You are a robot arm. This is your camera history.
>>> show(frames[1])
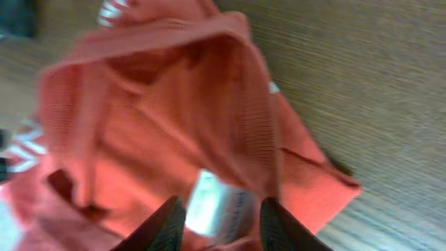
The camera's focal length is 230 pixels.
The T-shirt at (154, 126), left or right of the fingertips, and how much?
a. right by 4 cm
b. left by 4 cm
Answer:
b
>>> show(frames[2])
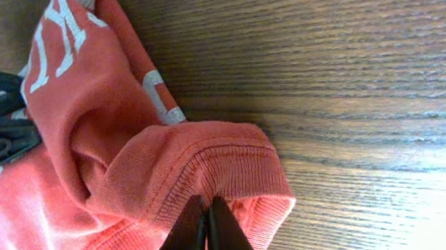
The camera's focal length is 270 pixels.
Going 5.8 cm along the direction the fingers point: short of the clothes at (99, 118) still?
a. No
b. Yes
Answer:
a
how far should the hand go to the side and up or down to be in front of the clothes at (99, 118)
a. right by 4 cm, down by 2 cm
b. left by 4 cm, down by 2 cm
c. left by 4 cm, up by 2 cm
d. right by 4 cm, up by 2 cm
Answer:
c
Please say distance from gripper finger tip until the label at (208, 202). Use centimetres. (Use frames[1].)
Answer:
3 cm
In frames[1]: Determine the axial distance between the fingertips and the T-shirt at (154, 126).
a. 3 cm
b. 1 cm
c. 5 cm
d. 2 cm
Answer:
c
